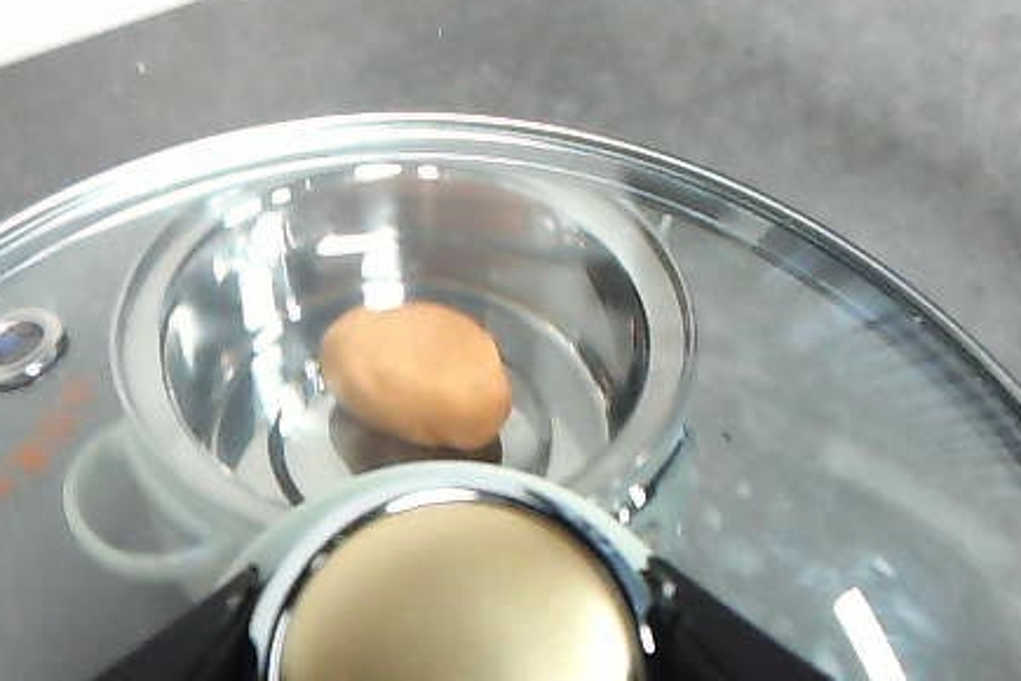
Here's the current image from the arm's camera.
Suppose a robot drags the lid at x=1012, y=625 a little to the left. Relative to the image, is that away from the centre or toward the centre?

toward the centre

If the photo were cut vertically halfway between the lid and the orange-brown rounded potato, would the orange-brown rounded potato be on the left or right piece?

left

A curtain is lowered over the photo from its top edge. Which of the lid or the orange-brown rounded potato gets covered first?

the orange-brown rounded potato

